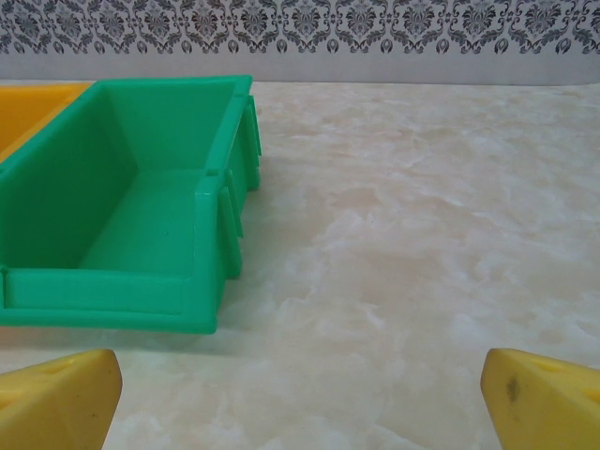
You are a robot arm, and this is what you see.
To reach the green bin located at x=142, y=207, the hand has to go left.
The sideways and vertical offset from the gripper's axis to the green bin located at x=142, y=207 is 122 millimeters left and 36 millimeters down.
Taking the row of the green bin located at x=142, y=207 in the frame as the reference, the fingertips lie below it.
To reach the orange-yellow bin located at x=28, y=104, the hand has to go left.
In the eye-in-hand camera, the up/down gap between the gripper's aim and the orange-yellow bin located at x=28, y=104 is 37 millimeters up.
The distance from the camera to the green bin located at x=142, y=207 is 284 millimeters.
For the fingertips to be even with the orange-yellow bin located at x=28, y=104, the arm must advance 227 millimeters.
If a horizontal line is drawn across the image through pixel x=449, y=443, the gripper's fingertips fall above it.
